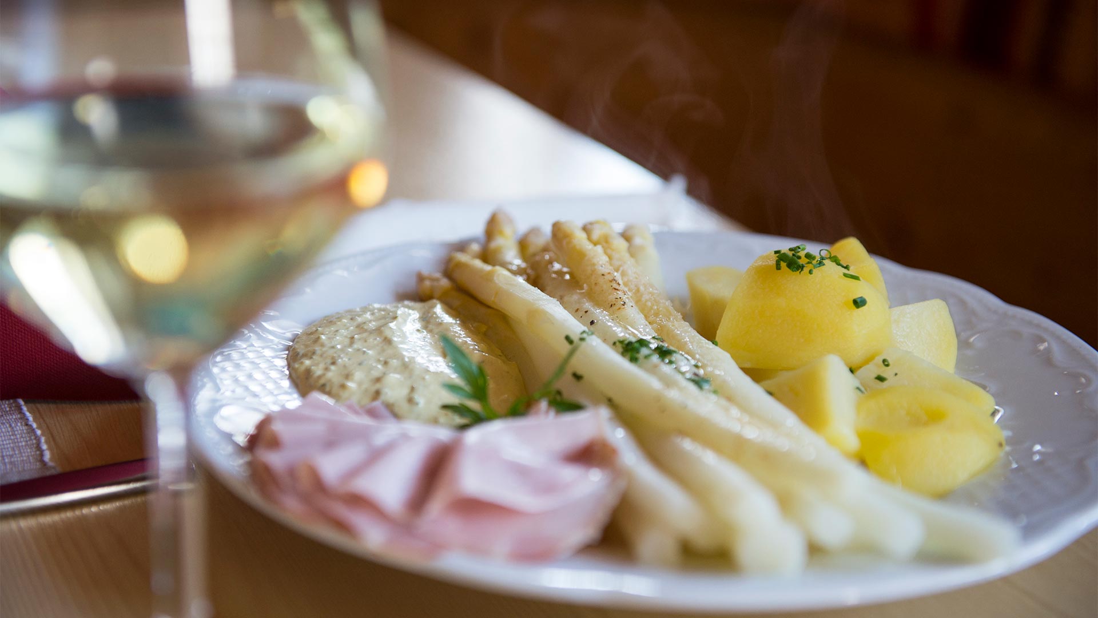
Tell me how far it is between the green parsley sprig located at [481, 386] and the boiled potato located at [803, 317]. In inches, please. Format: JSON
Answer:
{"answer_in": 5.0}
Nearer to camera: the folded ham slice, or the white asparagus spear located at [752, 396]? Format: JSON
Answer:
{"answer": "folded ham slice"}
